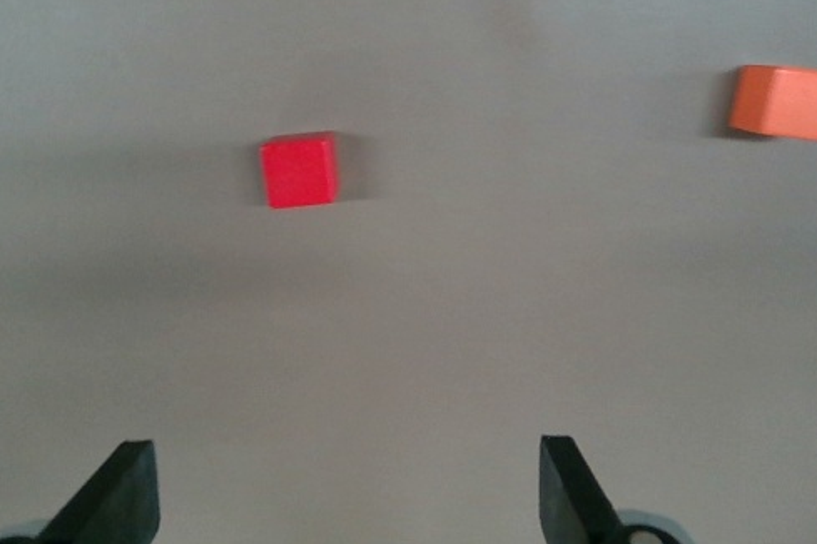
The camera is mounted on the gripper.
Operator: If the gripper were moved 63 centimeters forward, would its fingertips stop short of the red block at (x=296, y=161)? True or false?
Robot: False.
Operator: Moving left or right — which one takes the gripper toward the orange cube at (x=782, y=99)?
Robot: right
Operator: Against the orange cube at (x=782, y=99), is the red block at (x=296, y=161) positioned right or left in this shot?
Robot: left
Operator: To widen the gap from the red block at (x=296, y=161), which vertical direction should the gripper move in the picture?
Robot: down
